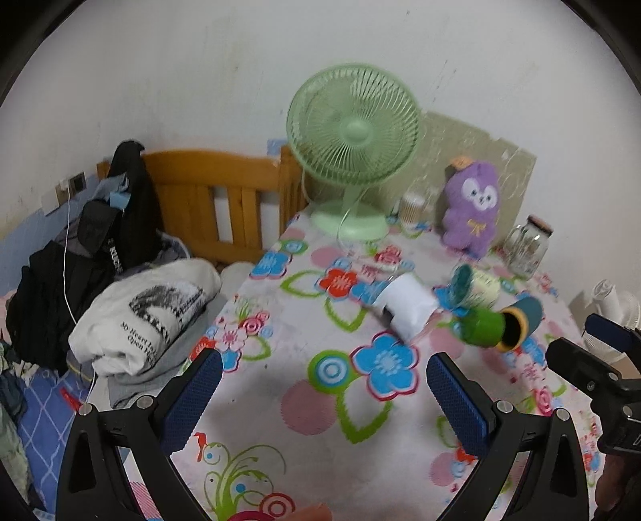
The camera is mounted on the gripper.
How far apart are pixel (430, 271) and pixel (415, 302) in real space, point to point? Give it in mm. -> 186
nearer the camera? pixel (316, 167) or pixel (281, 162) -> pixel (316, 167)
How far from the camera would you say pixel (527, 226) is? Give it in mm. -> 403
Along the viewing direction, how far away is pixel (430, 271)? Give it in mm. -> 424
